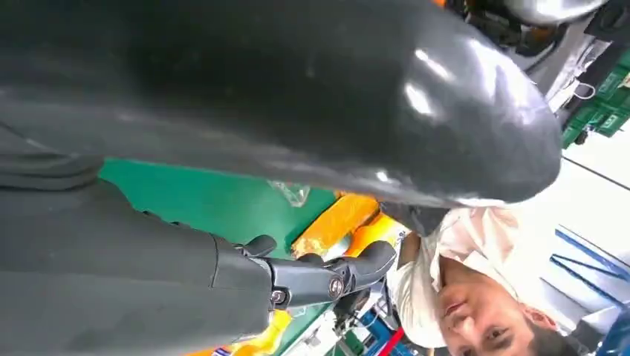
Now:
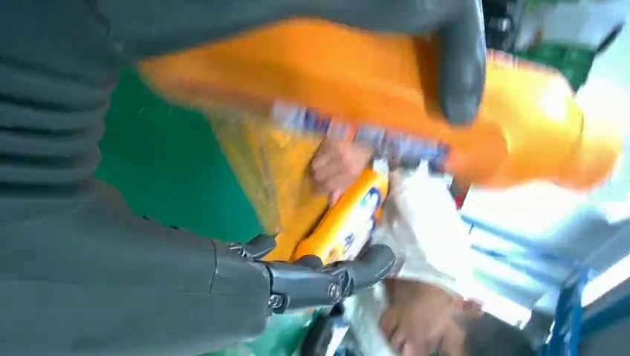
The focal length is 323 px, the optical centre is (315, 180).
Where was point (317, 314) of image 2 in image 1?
hidden
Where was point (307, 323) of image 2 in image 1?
hidden
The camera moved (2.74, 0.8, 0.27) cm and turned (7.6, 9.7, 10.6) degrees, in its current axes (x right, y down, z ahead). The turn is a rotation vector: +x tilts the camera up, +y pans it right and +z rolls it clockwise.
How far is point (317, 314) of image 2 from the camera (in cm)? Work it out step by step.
Match in image 1: hidden, so can't triangulate
Depth by eye ≈ 82.7 cm
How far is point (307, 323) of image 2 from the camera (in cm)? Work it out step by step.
Match in image 1: hidden, so can't triangulate
Depth by eye ≈ 78.6 cm
